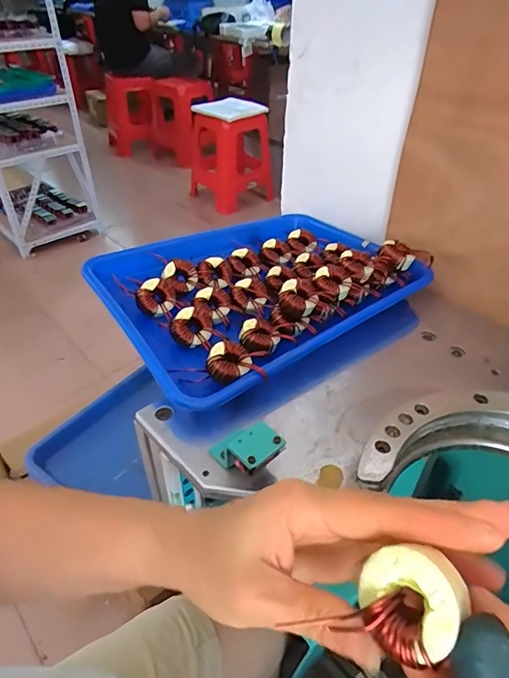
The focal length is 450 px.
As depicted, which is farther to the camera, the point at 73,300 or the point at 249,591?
the point at 73,300

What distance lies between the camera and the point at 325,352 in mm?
459

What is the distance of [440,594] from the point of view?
0.521 feet

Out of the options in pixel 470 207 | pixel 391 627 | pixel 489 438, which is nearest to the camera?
pixel 391 627

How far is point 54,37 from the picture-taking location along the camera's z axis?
1975 mm

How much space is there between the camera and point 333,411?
1.301ft

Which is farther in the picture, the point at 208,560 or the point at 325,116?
the point at 325,116

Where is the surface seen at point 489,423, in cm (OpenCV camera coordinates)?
(18.8, 6.7, 36.3)

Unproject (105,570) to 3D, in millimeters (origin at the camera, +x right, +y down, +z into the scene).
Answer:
(-82, 127, 249)

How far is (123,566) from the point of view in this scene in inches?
9.54

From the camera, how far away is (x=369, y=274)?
0.490 metres

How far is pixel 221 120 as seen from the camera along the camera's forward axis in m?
2.663

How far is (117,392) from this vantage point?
29.71 inches

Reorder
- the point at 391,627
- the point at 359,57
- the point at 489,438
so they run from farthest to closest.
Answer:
1. the point at 359,57
2. the point at 489,438
3. the point at 391,627

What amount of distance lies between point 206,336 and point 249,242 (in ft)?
0.726

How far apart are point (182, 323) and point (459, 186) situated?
317 mm

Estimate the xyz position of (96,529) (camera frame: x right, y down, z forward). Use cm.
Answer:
(-8.9, 10.7, 25.5)

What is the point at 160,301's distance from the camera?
1.581ft

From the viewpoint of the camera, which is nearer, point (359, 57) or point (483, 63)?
point (483, 63)

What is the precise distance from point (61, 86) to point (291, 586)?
96.45 inches

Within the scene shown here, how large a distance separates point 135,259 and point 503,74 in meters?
0.402

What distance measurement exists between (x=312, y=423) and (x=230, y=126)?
2692mm

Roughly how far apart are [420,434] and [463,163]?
0.284m
